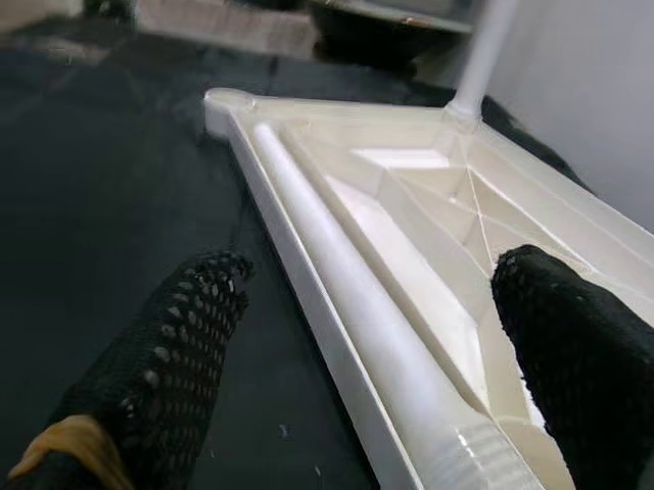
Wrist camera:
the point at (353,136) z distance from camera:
0.44 metres
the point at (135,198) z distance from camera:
0.32 metres
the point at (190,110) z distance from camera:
0.46 metres
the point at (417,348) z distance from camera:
0.20 metres
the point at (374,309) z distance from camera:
0.22 metres
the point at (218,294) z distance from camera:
0.08 metres
